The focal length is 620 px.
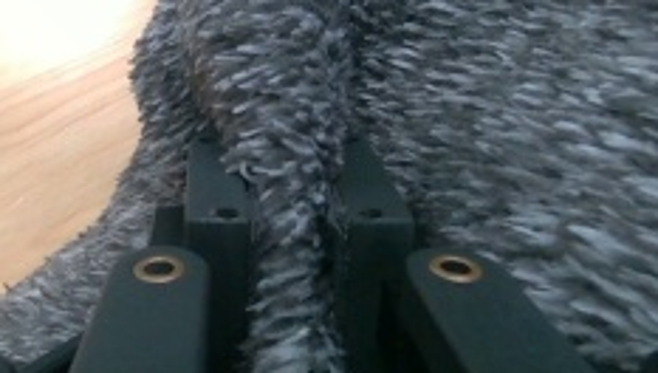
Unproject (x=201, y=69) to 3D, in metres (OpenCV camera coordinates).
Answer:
(-0.022, -0.020, 0.104)

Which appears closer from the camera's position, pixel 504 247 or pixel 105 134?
pixel 504 247

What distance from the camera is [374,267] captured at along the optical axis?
88 millimetres

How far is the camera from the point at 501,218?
0.104 m

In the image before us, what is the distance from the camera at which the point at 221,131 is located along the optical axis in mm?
101

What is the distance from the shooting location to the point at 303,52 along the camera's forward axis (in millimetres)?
101

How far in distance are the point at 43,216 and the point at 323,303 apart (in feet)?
0.492

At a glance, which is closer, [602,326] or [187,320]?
[187,320]

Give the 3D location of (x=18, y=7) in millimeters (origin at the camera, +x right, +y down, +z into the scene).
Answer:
(-137, -79, 253)

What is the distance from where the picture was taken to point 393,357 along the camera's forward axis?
0.087 meters

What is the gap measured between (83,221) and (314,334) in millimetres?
143

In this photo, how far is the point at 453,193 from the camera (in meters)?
0.109

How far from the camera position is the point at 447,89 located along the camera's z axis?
0.123 meters

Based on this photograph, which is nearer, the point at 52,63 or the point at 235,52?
the point at 235,52

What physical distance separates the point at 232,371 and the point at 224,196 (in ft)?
0.082

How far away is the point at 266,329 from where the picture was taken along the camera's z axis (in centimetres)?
8.7

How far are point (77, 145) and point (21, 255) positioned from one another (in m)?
0.048
